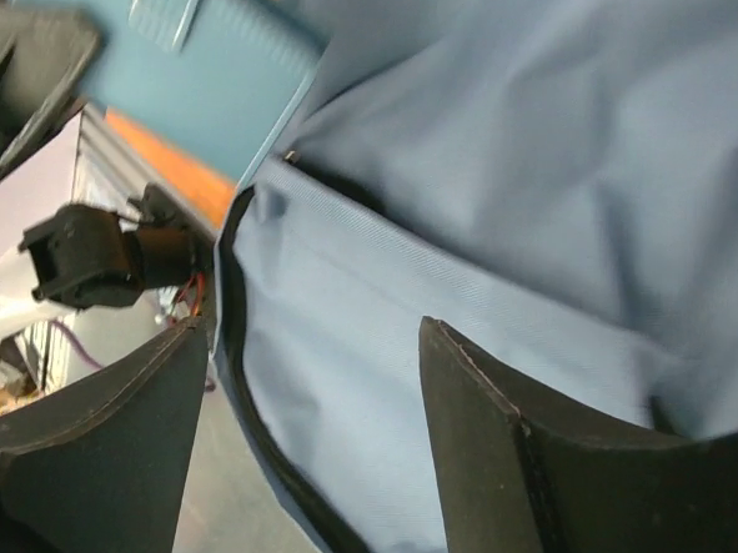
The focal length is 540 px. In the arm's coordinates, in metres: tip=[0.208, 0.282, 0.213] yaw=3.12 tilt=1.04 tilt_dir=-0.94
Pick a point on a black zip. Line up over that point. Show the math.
Black zip: pixel (337, 531)
Going straight down, the gripper lands at: (446, 294)
Error right in the image ≈ -0.111 m
Error up in the image ≈ -0.174 m
Image right, in the arm's axes = (cos(yaw), sin(yaw)) = (cos(3.12), sin(3.12)) = (-1.000, 0.022)
Image up, in the arm's axes = (-sin(yaw), cos(yaw)) = (-0.022, -1.000)
Move = error right × image right + error up × image up = -0.111 × (-1.000, 0.022) + (-0.174) × (-0.022, -1.000) = (0.115, 0.172) m
New position = tip + move = (0.208, 0.282) + (0.115, 0.172) = (0.323, 0.454) m
Length of the move = √(0.115² + 0.172²) = 0.207 m
Lined up to begin with (within 0.02 m)? 0.207 ≥ 0.02, so no
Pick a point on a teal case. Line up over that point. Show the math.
Teal case: pixel (205, 68)
Going straight down, the gripper lands at: (446, 294)
Error right in the image ≈ -0.045 m
Error up in the image ≈ 0.079 m
Image right, in the arm's axes = (cos(yaw), sin(yaw)) = (cos(3.12), sin(3.12)) = (-1.000, 0.022)
Image up, in the arm's axes = (-sin(yaw), cos(yaw)) = (-0.022, -1.000)
Move = error right × image right + error up × image up = -0.045 × (-1.000, 0.022) + 0.079 × (-0.022, -1.000) = (0.043, -0.080) m
New position = tip + move = (0.208, 0.282) + (0.043, -0.080) = (0.251, 0.202) m
Length of the move = √(0.043² + (-0.080)²) = 0.091 m
Lined up to begin with (within 0.02 m)? 0.091 ≥ 0.02, so no
